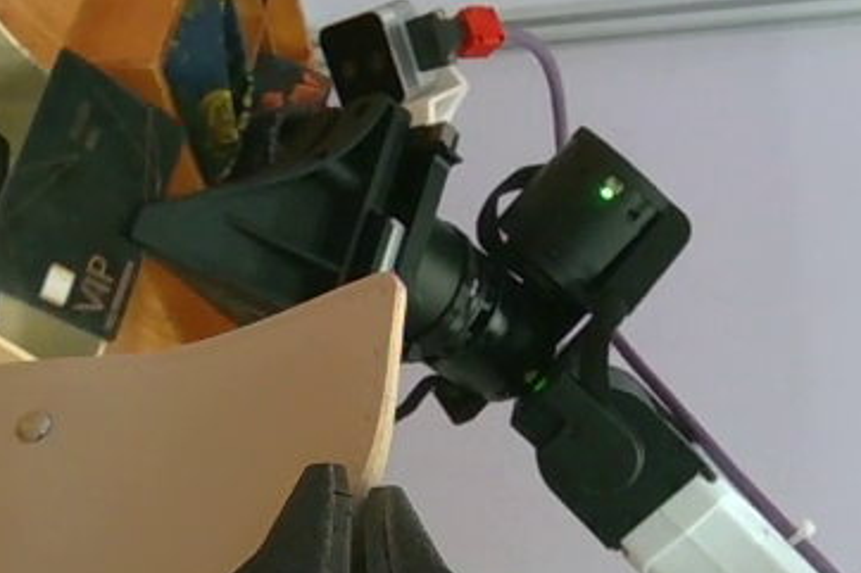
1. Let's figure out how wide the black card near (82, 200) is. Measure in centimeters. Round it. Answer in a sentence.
Width-wise, the black card near (82, 200) comes in at 5 centimeters.
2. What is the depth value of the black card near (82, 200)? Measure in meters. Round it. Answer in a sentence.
Looking through the camera, the black card near (82, 200) is about 0.34 meters away.
